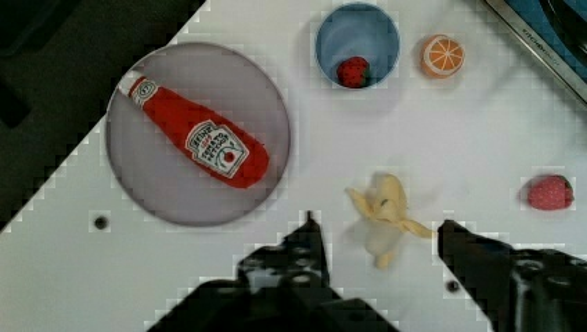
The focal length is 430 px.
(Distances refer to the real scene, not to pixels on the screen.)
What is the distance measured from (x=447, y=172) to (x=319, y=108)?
7.85 inches

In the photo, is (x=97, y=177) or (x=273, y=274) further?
(x=97, y=177)

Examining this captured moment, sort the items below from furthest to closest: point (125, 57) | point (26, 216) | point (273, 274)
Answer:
1. point (125, 57)
2. point (26, 216)
3. point (273, 274)

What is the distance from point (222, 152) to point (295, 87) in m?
0.14

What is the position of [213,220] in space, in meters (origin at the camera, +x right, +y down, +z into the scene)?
(-0.117, 0.081, 0.581)

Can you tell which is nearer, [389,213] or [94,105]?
[389,213]

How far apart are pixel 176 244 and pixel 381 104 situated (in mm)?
342

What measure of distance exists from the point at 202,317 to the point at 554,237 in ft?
2.08

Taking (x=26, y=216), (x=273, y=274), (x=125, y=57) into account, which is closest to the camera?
(x=273, y=274)

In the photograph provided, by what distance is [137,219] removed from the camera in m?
0.59

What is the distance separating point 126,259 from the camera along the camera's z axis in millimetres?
585

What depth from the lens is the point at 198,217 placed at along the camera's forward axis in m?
0.58

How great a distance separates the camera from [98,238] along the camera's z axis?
58.4cm

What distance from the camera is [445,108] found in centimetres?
59.5

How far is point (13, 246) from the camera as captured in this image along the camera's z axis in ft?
1.91

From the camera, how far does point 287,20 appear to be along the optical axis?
594mm

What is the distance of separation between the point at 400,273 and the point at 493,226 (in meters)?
0.14

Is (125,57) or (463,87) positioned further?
(125,57)

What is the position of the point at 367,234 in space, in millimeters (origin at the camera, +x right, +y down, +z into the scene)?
(94, 102, 591)

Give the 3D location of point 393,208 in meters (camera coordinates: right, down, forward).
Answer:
(0.128, 0.064, 0.581)

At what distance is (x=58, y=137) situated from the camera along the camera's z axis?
4.279 feet

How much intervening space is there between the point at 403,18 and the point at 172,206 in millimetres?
411

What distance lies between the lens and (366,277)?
0.59 m
